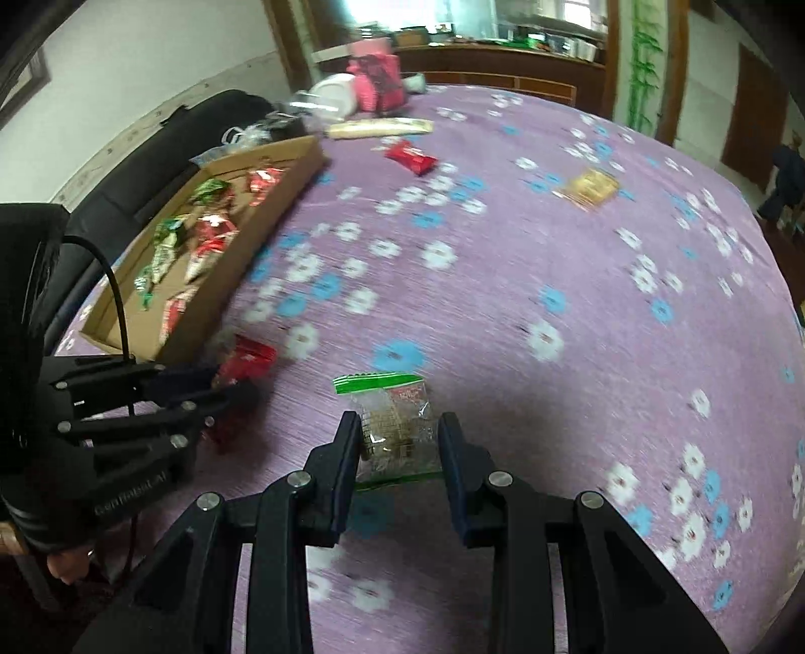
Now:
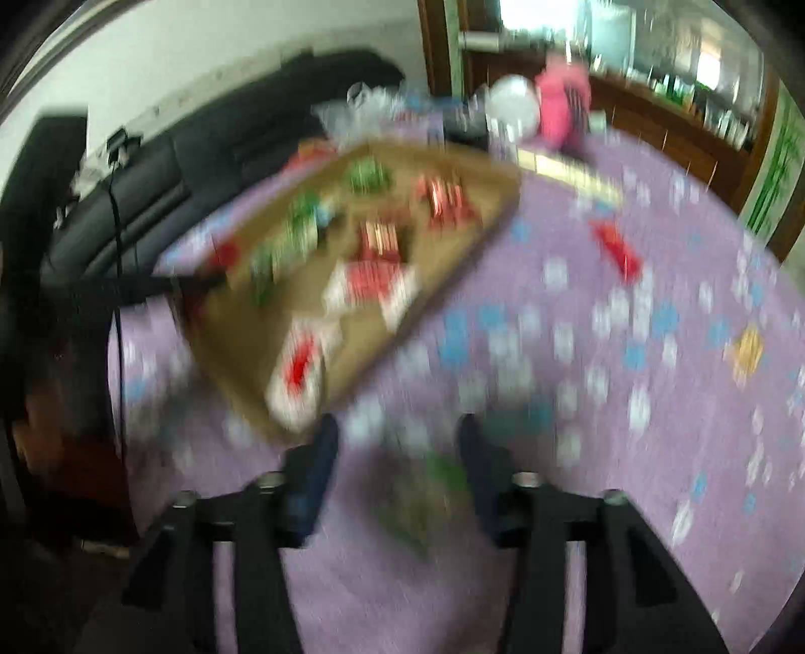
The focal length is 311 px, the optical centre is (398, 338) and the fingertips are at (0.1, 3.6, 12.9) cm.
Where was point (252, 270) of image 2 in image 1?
[136, 283]
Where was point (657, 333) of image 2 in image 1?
[456, 201]
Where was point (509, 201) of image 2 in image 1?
[307, 159]
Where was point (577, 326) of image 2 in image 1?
[363, 220]
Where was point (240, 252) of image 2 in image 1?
[125, 277]
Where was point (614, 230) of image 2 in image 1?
[407, 147]
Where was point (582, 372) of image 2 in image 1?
[367, 247]
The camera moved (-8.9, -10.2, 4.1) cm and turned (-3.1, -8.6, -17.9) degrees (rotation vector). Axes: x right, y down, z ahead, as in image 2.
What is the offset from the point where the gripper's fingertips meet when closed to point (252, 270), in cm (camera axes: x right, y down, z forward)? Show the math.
Match in image 1: (136, 283)
Lens distortion: too large to triangulate
Depth by eye: about 24.7 cm
Right of the camera: about -12.9 cm
Down from the camera: about -6.0 cm
From the fingertips = (right, down, depth) - fingertips = (-12.9, -6.0, 24.7) - (0.1, 3.6, 12.9) = (-13.0, -9.6, 11.8) cm
Is that point where the fingertips would close? no
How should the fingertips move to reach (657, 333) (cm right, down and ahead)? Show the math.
Match in image 1: (456, 201)
Lens distortion: too large to triangulate
Depth by eye: about 18.5 cm
Right of the camera: about 20.9 cm
Down from the camera: about -0.5 cm
From the fingertips = (right, down, depth) - fingertips = (20.9, -0.5, 18.5) - (0.1, 3.6, 12.9) = (20.8, -4.1, 5.6) cm
Is that point where the fingertips would close? no
